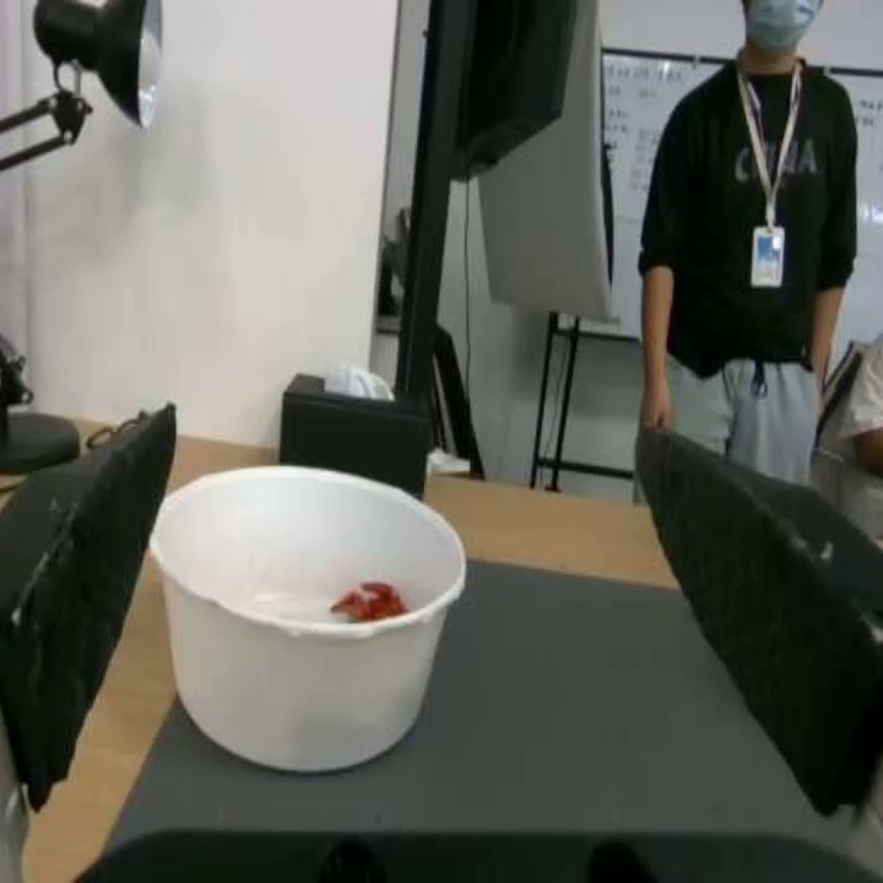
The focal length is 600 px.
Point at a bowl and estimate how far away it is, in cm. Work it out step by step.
Location: (298, 688)
Opposite edges: (162, 571), (432, 661)
Span in pixels = √((432 − 162)² + (661 − 571)²) = 285 px
Physical span ≈ 18.6 cm
Distance = focal length × physical span ÷ span in pixels = 600 × 18.6 ÷ 285 = 39.2 cm
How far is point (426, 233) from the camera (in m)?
1.001
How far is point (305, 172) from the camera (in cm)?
86.9
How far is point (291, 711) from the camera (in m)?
0.373
